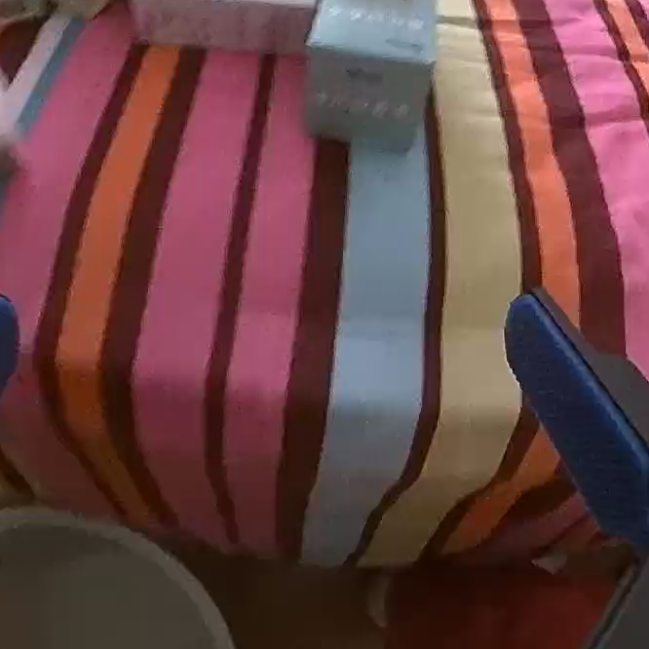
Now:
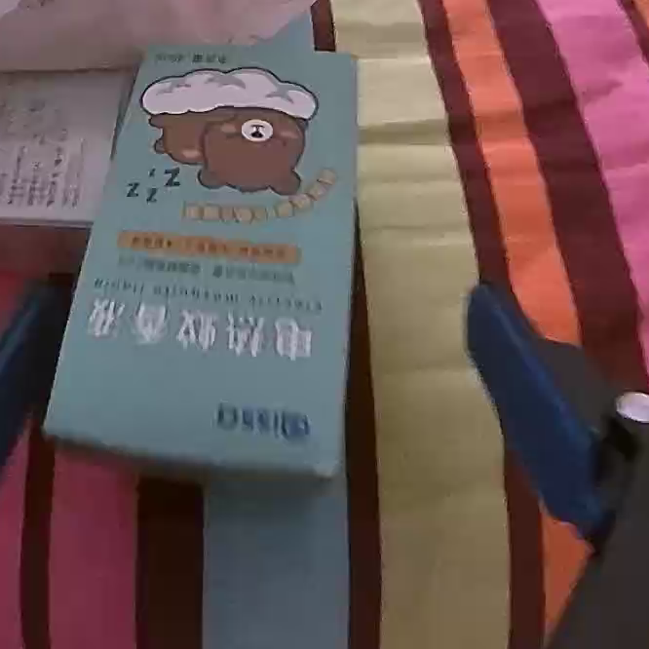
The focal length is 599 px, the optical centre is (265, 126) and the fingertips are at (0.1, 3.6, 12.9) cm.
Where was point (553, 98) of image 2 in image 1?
[537, 19]
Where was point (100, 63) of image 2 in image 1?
out of view
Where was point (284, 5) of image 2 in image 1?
out of view
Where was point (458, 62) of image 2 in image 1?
out of view
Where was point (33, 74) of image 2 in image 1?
out of view
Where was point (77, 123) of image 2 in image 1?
out of view
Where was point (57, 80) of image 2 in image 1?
out of view
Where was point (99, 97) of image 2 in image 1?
out of view
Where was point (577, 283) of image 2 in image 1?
[547, 97]
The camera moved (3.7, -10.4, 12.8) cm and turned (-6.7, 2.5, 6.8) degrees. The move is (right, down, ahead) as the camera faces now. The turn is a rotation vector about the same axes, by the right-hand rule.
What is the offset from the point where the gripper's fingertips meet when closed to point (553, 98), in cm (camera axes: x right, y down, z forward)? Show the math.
Same point in image 1: (537, 19)
Lens distortion: too large to triangulate
Depth by eye ≈ 17.5 cm
Right of the camera ≈ 9.2 cm
Down from the camera ≈ -0.9 cm
Offset = (right, down, depth) − fingertips = (9.2, -0.9, 17.5) − (0.1, 3.6, 12.9) = (9.1, -4.5, 4.6) cm
Would closing now pinch that exact spot? no
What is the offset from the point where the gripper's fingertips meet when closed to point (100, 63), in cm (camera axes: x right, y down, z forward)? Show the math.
Same point in image 1: out of view, so can't triangulate
Depth by eye ≈ 13.7 cm
Right of the camera = (x − centre x) × depth / focal length = (100 − 265) × 13.7 / 599 = -3.8 cm
Down from the camera = (y − centre y) × depth / focal length = (63 − 126) × 13.7 / 599 = -1.4 cm
Offset = (right, down, depth) − fingertips = (-3.8, -1.4, 13.7) − (0.1, 3.6, 12.9) = (-3.9, -5.0, 0.8) cm
Would closing now pinch that exact spot? no
